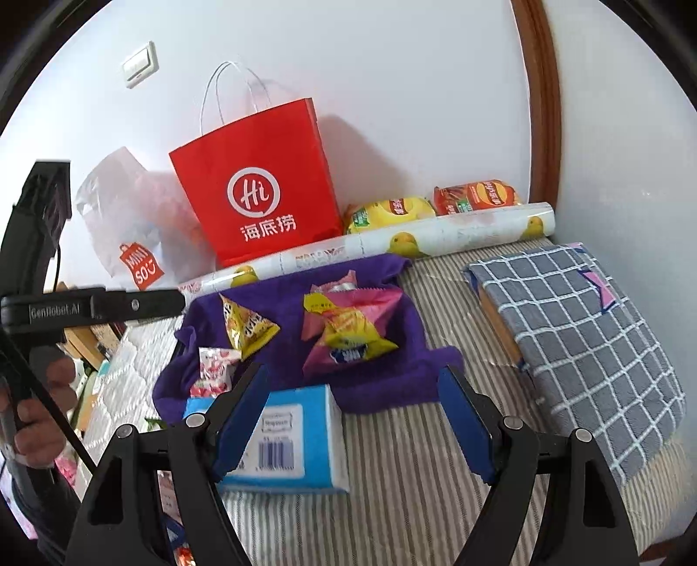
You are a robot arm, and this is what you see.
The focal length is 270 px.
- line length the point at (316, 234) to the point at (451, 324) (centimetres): 25.0
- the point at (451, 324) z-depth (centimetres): 31.8
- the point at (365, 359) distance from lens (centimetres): 28.3
